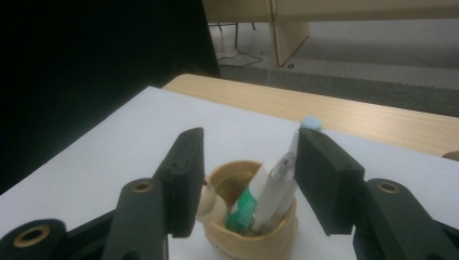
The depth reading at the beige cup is 21.8 cm.
